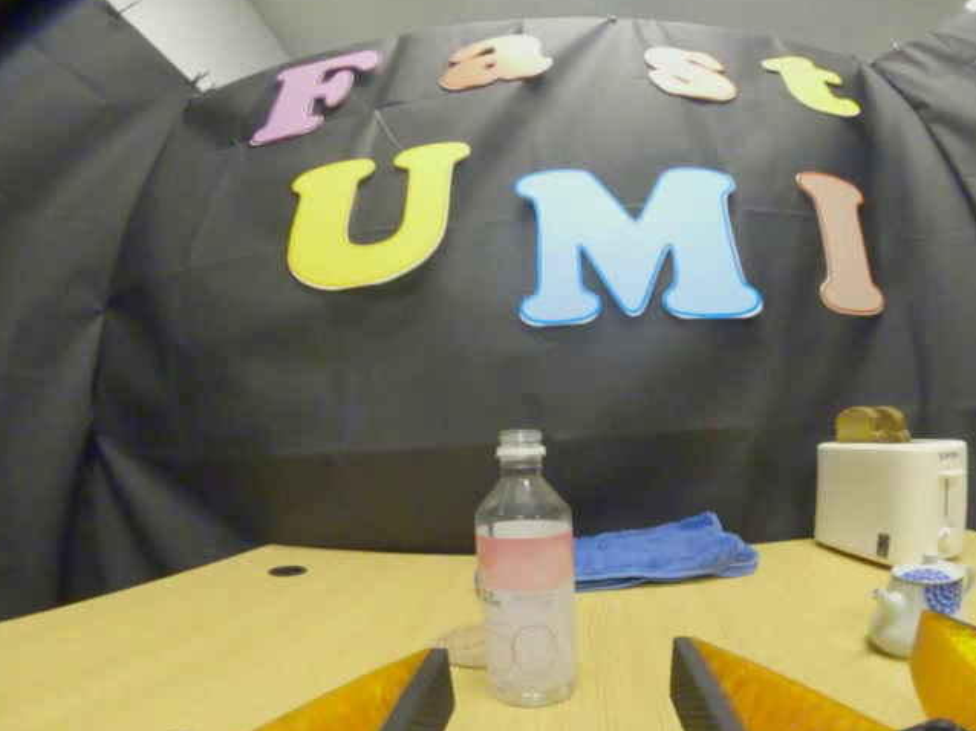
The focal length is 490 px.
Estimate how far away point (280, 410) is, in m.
0.742
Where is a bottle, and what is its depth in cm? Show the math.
Position in the image: (522, 523)
Edge pixels: (478, 570), (573, 565)
Span in pixels = sqrt((573 - 478)^2 + (570 - 565)^2) = 95 px
Actual span ≈ 6.0 cm
Distance from the camera = focal length * actual span / span in pixels = 490 * 6.0 / 95 = 30.9 cm
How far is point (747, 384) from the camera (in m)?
0.720
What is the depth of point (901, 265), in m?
0.713
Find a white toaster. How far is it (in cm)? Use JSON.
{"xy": [889, 485], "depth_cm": 48.9}
